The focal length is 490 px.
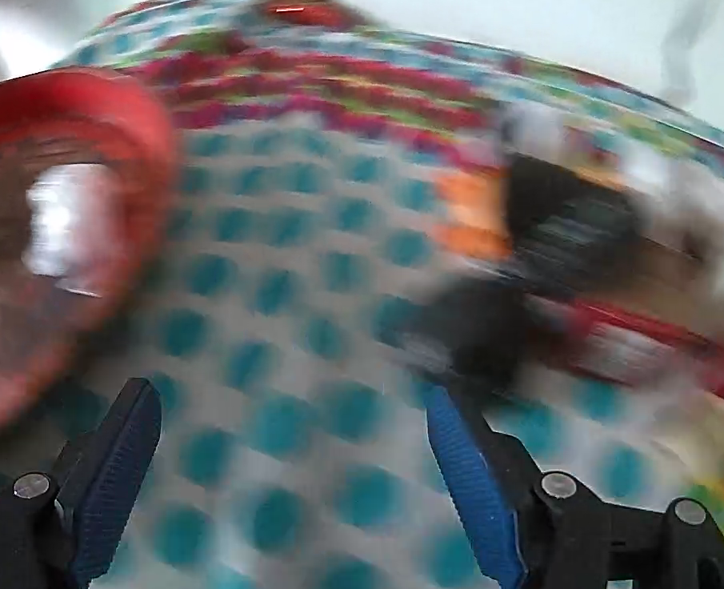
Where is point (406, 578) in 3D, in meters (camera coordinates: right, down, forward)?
(0.018, 0.096, 0.147)

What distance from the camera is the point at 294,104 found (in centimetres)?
29.4

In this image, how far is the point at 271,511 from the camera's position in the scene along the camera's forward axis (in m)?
0.15

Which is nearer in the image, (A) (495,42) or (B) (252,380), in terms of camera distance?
(B) (252,380)

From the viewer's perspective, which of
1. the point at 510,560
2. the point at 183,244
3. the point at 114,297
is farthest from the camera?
the point at 183,244

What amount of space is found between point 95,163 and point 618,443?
0.32 meters

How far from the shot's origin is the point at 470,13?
13.59 inches

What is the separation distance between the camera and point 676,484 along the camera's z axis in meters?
0.16

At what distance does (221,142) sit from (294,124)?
0.153 ft

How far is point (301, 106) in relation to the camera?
0.29 meters

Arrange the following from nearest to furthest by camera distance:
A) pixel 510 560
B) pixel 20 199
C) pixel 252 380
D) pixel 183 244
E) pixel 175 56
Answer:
pixel 510 560, pixel 252 380, pixel 183 244, pixel 20 199, pixel 175 56

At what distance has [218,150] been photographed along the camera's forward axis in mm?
278

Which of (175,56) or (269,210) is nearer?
(269,210)

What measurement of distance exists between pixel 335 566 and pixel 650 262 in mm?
160

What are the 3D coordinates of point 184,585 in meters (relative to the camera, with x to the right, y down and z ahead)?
(-0.057, 0.102, 0.141)

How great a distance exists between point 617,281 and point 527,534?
0.12 meters

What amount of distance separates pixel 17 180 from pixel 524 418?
332 mm

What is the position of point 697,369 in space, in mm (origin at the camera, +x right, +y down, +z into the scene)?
(159, 37, 191)

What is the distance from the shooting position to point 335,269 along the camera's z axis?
0.22m

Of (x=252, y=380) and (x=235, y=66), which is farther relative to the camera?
(x=235, y=66)

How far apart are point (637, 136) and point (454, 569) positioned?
0.962ft

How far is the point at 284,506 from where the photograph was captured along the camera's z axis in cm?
15.5

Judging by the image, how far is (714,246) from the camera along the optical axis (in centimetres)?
21.5
